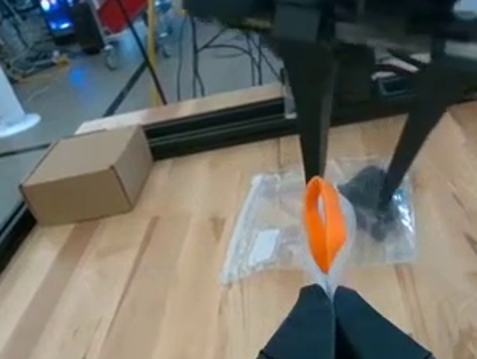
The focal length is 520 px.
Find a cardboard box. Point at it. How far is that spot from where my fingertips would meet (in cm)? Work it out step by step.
Where the fingertips would meet: at (332, 316), depth ≈ 11.0 cm
Cardboard box: at (82, 186), depth ≈ 51.7 cm
Forward = object depth − fingertip depth = 51.7 − 11.0 = 40.7 cm
Right of the fingertips ≈ -21.2 cm
Down from the fingertips ≈ -5.8 cm
Total distance = √(forward² + right² + down²) = √(40.7² + (-21.2)² + (-5.8)²) = 46.3 cm
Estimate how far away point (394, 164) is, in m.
0.248
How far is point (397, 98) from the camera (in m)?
0.575
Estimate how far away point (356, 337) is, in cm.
8.1
